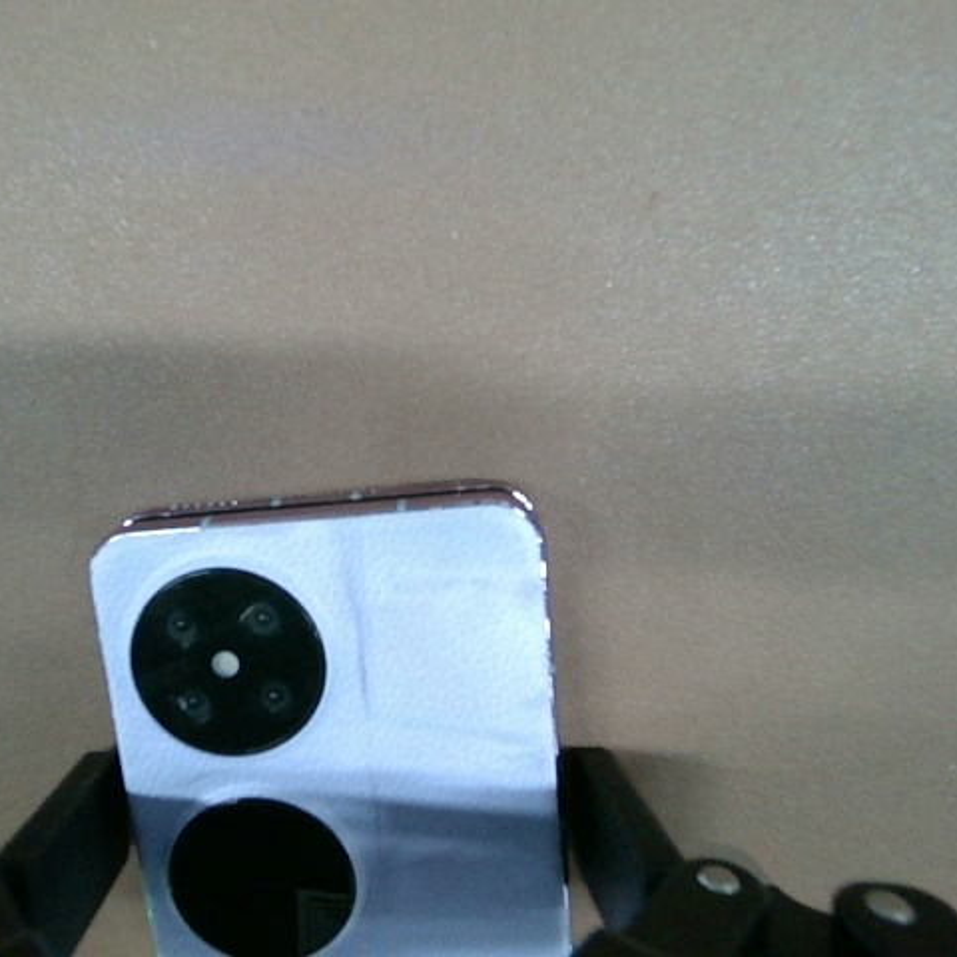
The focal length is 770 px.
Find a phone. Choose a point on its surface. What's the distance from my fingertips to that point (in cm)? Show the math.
Where the fingertips would meet: at (350, 762), depth: about 16.4 cm
Phone: at (327, 662), depth: about 11.9 cm
Ahead = object depth - fingertip depth = 11.9 - 16.4 = -4.5 cm
Right of the fingertips: about -0.1 cm
Down from the fingertips: about -3.2 cm
Distance = sqrt(ahead^2 + right^2 + down^2) = sqrt((-4.5)^2 + (-0.1)^2 + (-3.2)^2) = 5.5 cm
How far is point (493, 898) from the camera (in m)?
0.125
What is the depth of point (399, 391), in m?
0.128
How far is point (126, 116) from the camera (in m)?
0.123
